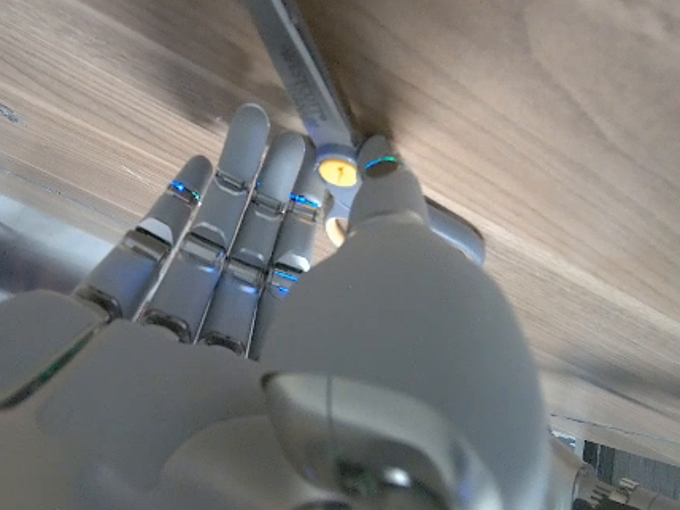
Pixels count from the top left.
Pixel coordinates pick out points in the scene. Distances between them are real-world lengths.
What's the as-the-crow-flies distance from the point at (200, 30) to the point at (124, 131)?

I get 11.8 cm.

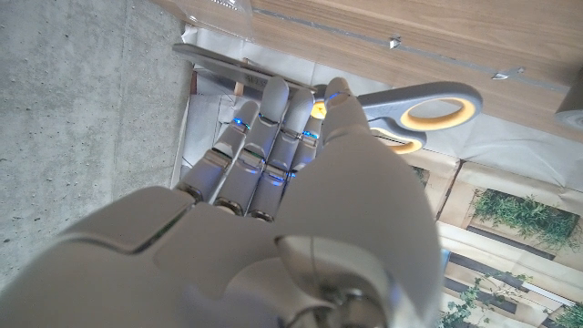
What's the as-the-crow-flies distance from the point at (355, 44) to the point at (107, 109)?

I get 65.9 cm.

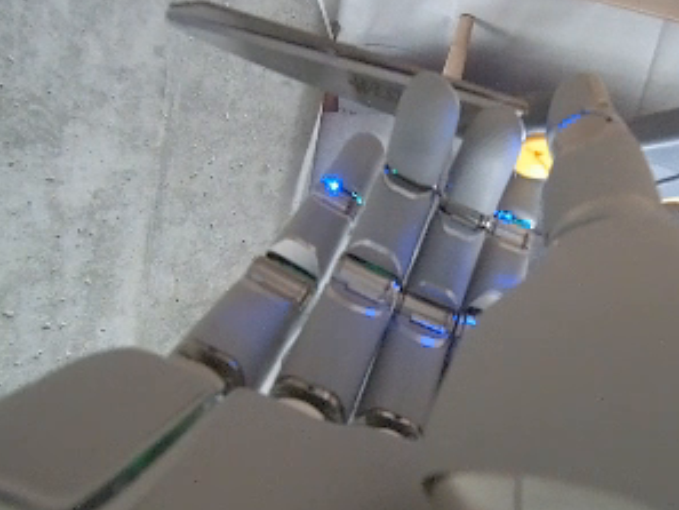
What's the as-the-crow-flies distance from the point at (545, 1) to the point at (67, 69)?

I get 50.4 cm.

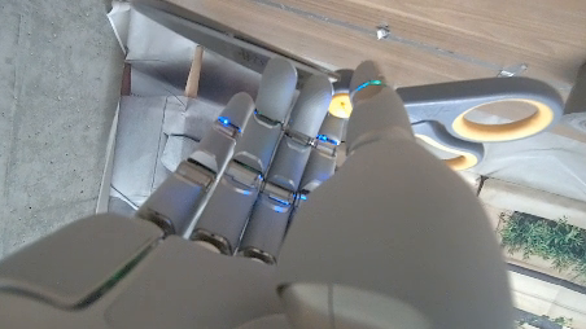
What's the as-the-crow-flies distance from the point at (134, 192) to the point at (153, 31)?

I get 38.4 cm.

